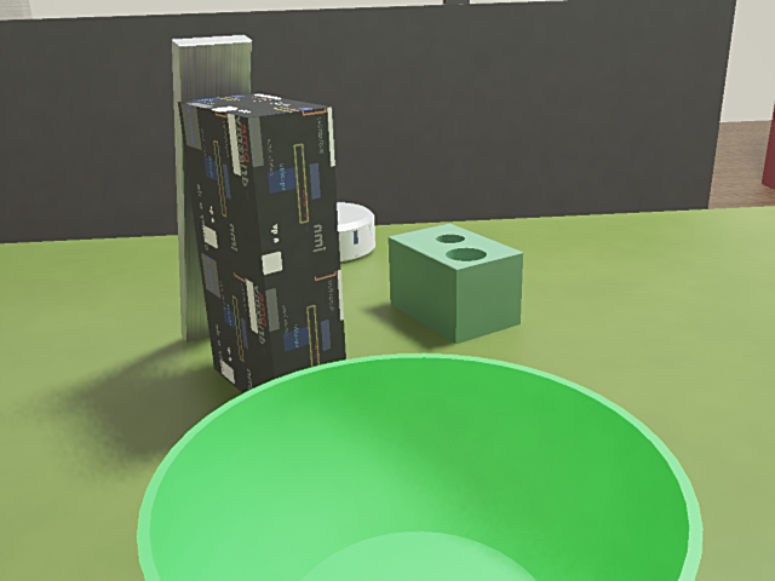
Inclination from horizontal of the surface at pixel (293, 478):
60 degrees
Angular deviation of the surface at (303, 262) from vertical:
0 degrees
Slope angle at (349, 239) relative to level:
90 degrees
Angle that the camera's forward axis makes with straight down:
68 degrees
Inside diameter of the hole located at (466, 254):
2.7 cm
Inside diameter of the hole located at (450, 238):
2.1 cm
